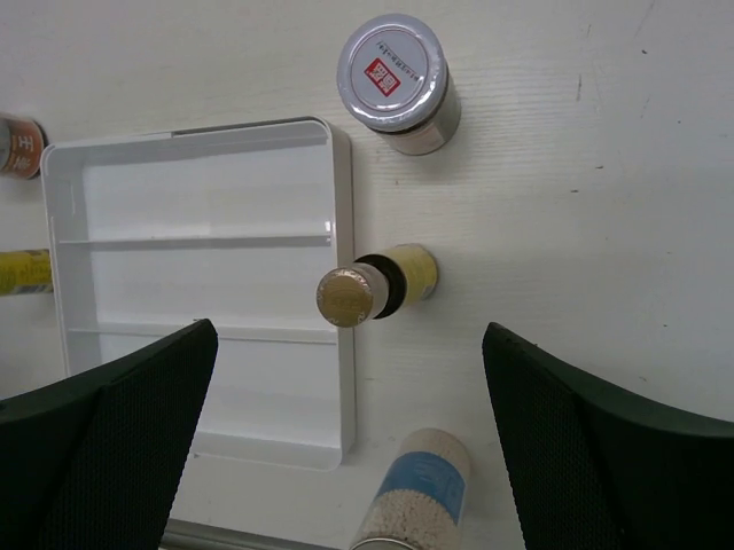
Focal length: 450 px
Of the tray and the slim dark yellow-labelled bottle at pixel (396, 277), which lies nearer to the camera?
The slim dark yellow-labelled bottle.

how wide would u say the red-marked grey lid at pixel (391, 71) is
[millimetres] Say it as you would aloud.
Sixty millimetres.

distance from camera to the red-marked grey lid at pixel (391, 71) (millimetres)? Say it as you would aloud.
Two hundred forty-five millimetres.

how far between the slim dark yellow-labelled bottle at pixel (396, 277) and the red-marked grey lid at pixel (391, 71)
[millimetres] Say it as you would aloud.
One hundred thirteen millimetres.

